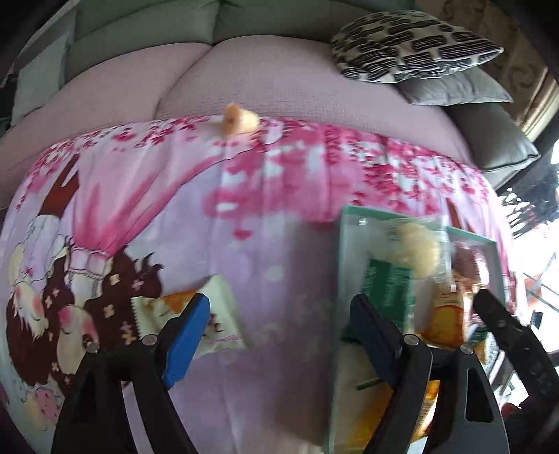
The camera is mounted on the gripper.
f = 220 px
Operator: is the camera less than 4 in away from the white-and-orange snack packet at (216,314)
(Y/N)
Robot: N.
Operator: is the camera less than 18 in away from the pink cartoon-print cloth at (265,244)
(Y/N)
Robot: Y.
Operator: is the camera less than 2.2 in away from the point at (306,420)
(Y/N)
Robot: N.
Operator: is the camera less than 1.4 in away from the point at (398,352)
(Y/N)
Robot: N.
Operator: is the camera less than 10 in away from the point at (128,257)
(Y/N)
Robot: Y.
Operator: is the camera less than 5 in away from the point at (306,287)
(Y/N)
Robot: N.
